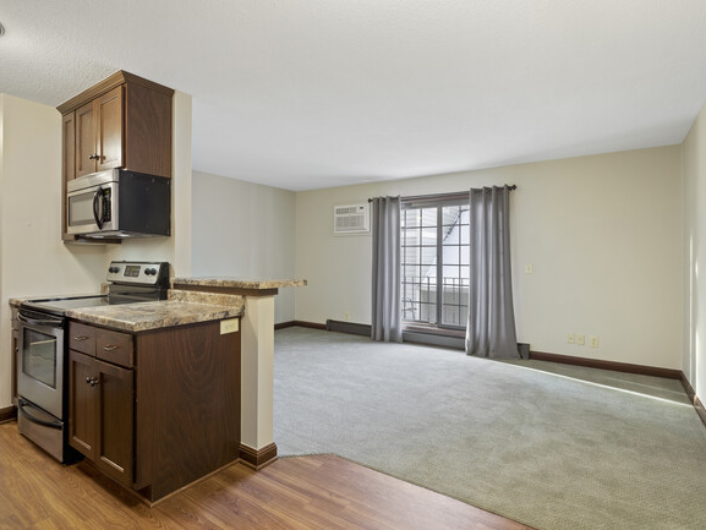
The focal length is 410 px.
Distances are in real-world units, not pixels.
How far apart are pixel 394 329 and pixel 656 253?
10.4ft

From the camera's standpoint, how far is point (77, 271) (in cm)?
325

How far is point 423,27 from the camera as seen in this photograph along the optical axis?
209cm

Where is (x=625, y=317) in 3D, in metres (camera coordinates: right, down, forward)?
(2.91, 0.56, 4.44)

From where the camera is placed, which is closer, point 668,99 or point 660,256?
point 668,99

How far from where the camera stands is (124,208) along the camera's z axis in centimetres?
254

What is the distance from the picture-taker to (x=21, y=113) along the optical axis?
9.63ft

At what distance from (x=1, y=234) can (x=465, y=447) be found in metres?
3.50

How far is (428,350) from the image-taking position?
5404mm

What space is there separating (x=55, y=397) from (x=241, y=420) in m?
1.06

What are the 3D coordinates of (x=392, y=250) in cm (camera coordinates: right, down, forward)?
(56, -21, 595)

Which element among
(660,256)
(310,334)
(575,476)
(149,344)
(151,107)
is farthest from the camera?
(310,334)

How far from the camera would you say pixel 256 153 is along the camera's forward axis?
14.9 ft

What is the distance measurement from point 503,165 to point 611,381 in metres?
2.65

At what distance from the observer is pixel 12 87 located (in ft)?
9.05

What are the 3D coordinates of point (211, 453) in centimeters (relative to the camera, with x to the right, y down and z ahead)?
(-77, 102, 221)

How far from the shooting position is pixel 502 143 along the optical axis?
4.15 meters

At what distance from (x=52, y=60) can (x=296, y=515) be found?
9.39 feet

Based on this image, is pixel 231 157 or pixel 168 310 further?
pixel 231 157

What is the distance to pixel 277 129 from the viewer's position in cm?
370

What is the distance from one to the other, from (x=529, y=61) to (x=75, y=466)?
350 centimetres

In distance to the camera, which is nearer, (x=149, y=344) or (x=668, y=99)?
(x=149, y=344)

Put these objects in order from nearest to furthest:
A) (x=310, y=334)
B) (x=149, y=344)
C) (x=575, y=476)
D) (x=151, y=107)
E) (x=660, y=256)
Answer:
(x=149, y=344), (x=575, y=476), (x=151, y=107), (x=660, y=256), (x=310, y=334)
